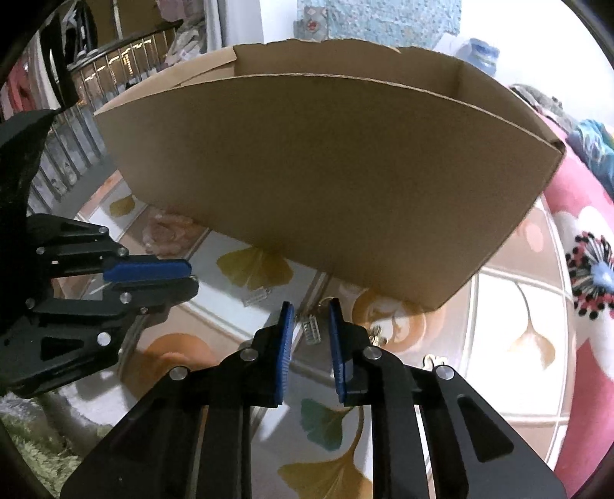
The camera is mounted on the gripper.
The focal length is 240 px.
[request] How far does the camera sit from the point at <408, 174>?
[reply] Approx. 63 mm.
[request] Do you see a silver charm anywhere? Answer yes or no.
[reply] Yes.
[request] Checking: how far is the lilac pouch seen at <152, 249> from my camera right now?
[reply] Not found.
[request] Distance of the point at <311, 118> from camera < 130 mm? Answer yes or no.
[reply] Yes.
